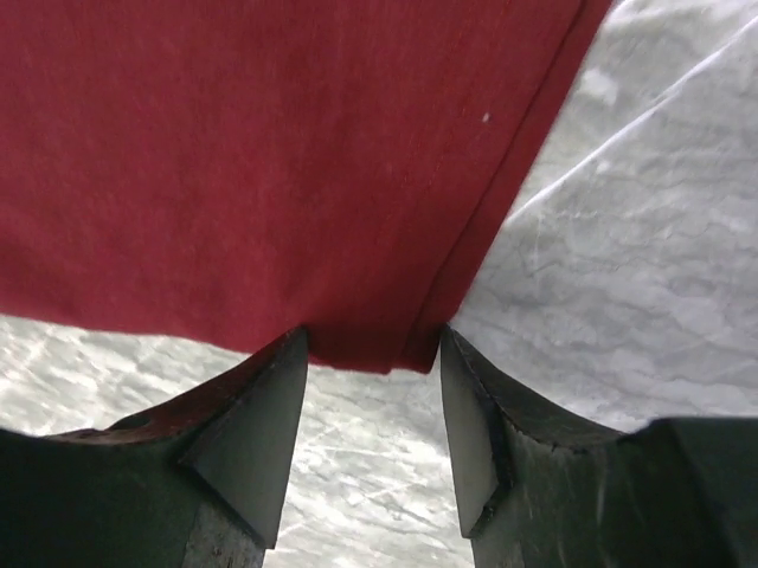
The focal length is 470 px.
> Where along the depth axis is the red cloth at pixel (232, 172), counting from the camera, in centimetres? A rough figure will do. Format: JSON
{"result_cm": 13}
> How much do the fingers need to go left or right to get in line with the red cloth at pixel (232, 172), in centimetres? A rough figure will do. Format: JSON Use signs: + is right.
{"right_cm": -4}
